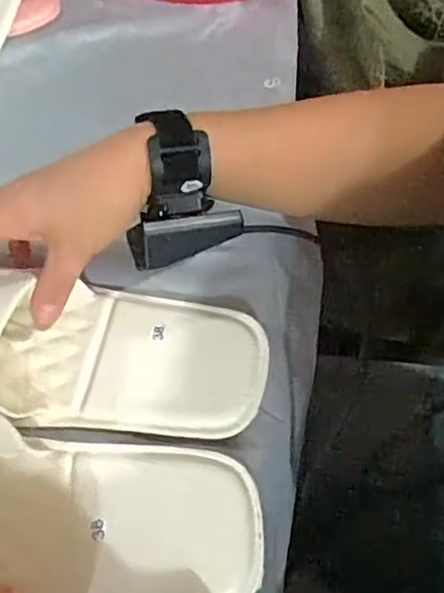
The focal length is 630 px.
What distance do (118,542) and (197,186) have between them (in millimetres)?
202

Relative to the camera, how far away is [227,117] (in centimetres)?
37.5

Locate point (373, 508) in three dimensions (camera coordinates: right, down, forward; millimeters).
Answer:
(103, 144, 441)

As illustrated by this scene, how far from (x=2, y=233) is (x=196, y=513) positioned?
192 millimetres

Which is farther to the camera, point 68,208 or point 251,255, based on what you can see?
point 251,255

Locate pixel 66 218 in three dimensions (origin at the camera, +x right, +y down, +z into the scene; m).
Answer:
(-0.092, -0.046, 0.364)

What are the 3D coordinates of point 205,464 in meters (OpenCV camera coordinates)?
(-0.009, 0.093, 0.356)

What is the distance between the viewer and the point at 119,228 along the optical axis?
14.73 inches

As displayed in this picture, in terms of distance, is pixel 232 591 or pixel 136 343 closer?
pixel 232 591

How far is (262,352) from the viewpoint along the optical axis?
0.39 m

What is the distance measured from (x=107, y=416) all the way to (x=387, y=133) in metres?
0.24

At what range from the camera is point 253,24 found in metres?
0.57

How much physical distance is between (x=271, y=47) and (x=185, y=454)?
1.267 ft

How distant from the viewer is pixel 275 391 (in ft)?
1.32

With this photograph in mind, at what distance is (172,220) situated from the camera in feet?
1.25

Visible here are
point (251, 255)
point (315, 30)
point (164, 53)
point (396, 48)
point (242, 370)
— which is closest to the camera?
point (242, 370)

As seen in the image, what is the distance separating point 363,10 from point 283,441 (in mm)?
525

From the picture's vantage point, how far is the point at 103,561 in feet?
1.11

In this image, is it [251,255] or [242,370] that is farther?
[251,255]

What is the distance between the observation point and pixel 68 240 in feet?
1.21

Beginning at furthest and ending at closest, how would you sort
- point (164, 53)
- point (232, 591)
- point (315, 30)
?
point (315, 30) > point (164, 53) > point (232, 591)

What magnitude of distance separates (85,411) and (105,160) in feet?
0.49

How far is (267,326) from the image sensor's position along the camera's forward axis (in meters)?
0.42
